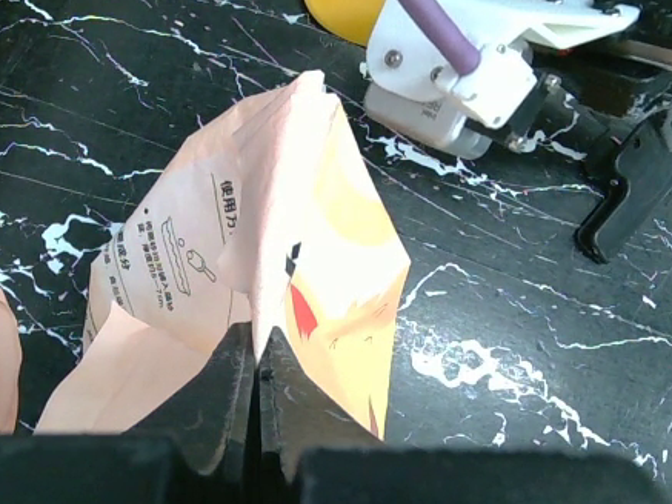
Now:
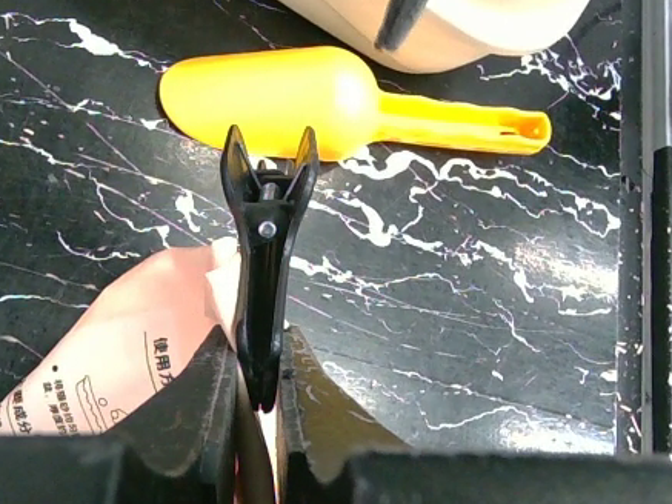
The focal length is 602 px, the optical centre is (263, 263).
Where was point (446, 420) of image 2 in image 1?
[579, 340]
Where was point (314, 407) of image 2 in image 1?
on the gripper
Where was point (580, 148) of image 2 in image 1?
out of view
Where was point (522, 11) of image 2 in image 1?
out of view
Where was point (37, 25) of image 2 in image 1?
out of view
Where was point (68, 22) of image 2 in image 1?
out of view
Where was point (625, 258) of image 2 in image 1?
out of view
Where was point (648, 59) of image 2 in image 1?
out of view
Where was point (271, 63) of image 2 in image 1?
out of view
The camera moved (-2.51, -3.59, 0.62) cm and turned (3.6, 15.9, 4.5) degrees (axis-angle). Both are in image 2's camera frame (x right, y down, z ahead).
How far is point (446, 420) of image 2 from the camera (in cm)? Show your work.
In image 1: (579, 340)
Lens distortion: small
Corrected for the turn = (579, 340) rotated by (-3.6, -15.9, -4.5) degrees = (396, 353)
Disparity in y = 353 - 420 = -67 px
Pixels from centre = 353 - 263 = 90 px
Depth = (focal length · move down - pixels from centre · move ahead) / disparity = (602 · (-3.59) - 90 · 0.62) / (-67) = (-2161.18 - 55.8) / (-67) = -2216.98 / (-67) = 33.1 cm
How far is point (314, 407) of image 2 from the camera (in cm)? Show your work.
In image 1: it moves with the camera, so can't triangulate
Depth by eye ≈ 9.2 cm
